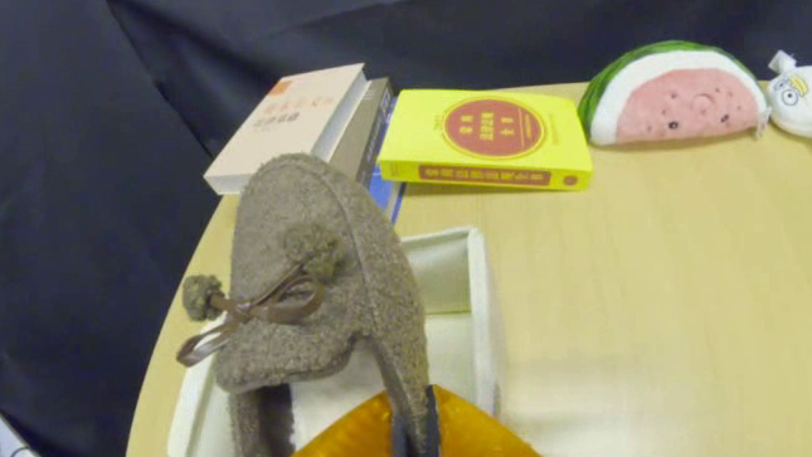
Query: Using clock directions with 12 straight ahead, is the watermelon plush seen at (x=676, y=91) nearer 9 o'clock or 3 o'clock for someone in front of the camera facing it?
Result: 9 o'clock
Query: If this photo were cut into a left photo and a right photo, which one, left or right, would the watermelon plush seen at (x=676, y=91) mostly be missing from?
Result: left
